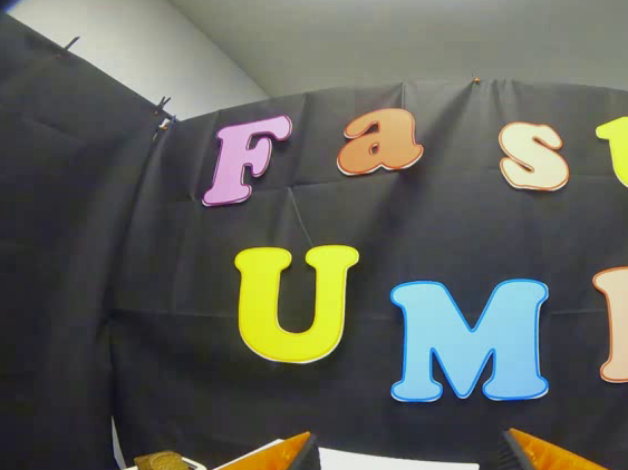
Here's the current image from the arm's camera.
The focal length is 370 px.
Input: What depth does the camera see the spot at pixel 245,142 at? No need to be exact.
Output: 95 centimeters
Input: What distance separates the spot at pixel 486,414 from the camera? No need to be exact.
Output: 52 centimeters
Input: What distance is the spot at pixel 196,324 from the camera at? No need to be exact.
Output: 83 centimeters
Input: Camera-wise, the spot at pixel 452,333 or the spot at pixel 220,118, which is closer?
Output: The spot at pixel 452,333
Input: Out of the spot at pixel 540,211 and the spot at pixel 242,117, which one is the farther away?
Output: The spot at pixel 242,117
